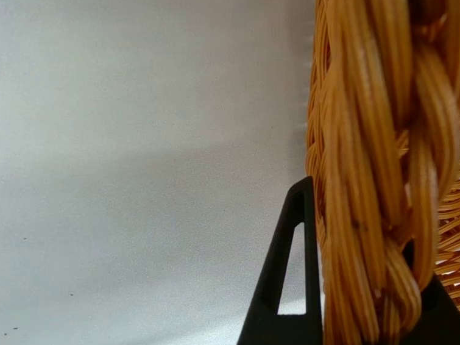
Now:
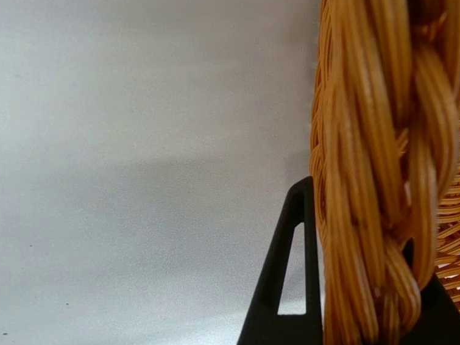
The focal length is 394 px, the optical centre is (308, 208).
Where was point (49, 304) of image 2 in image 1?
[51, 301]
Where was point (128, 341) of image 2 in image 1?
[135, 337]
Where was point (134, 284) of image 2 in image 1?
[136, 279]
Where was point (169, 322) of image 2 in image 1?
[175, 316]
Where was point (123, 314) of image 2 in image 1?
[128, 309]
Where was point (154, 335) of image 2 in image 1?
[160, 330]
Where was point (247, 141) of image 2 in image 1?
[244, 126]
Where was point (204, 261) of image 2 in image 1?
[207, 253]
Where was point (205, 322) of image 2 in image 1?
[212, 316]
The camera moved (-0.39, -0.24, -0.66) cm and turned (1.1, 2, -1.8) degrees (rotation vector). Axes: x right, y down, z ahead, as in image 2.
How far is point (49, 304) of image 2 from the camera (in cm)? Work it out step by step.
In image 1: (51, 301)
Lens distortion: small
With the camera's turn undone = (51, 301) rotated by (-1.1, -2, 1.8) degrees = (27, 303)
Parallax in x = 27 − 49 = -22 px
Pixels from centre = 27 − 308 = -281 px
Depth = (focal length × move right − pixels from centre × move ahead) ÷ parallax = (394 × (-0.39) − (-281) × (-0.66)) ÷ (-22) = (-153.66 − 185.46) ÷ (-22) = -339.12 ÷ (-22) = 15.4 cm
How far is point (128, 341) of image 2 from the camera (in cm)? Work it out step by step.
In image 1: (135, 337)
Lens distortion: small
With the camera's turn undone = (135, 337) rotated by (-1.1, -2, 1.8) degrees = (113, 342)
Parallax in x = 113 − 128 = -15 px
Pixels from centre = 113 − 308 = -195 px
Depth = (focal length × move right − pixels from centre × move ahead) ÷ parallax = (394 × (-0.39) − (-195) × (-0.66)) ÷ (-15) = (-153.66 − 128.7) ÷ (-15) = -282.36 ÷ (-15) = 18.8 cm
